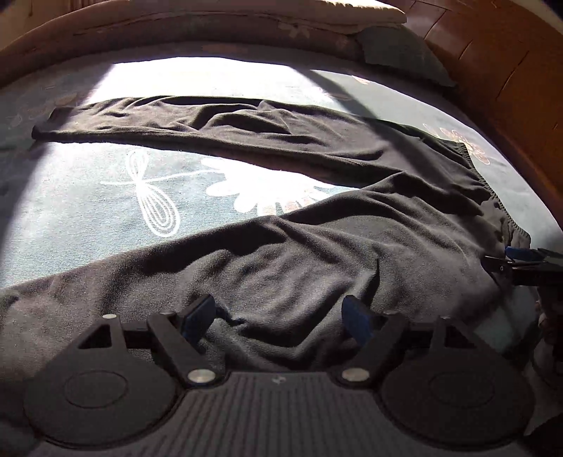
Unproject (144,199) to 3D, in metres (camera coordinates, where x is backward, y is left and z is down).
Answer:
(-0.234, 0.134, -0.038)

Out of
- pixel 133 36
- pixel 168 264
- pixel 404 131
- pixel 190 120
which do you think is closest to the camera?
pixel 168 264

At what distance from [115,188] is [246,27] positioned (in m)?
0.800

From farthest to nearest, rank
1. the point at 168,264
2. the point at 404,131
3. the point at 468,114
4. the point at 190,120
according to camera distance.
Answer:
the point at 468,114, the point at 404,131, the point at 190,120, the point at 168,264

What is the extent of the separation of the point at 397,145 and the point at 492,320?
1.026 feet

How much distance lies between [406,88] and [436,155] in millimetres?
478

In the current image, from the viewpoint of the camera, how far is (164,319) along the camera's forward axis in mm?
92

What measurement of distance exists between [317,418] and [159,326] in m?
0.066

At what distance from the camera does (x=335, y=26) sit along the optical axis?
0.749m

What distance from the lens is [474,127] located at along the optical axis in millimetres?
686

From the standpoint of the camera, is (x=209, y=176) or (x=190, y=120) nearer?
(x=209, y=176)

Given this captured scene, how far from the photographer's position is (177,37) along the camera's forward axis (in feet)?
2.092

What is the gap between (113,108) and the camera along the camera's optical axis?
0.325 meters

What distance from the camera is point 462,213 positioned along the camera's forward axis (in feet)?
1.076

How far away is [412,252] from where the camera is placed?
255mm

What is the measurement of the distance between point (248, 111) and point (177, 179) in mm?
180

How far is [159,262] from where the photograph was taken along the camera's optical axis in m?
0.192

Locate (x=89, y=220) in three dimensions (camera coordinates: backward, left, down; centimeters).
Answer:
(-20.7, 18.6, -1.7)

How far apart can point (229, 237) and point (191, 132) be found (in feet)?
0.583

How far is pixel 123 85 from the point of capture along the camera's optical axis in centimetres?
39.2

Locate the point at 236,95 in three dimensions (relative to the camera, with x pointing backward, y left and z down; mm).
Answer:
(-408, 75, -250)

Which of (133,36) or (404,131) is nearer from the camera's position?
(404,131)

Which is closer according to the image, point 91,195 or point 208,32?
point 91,195
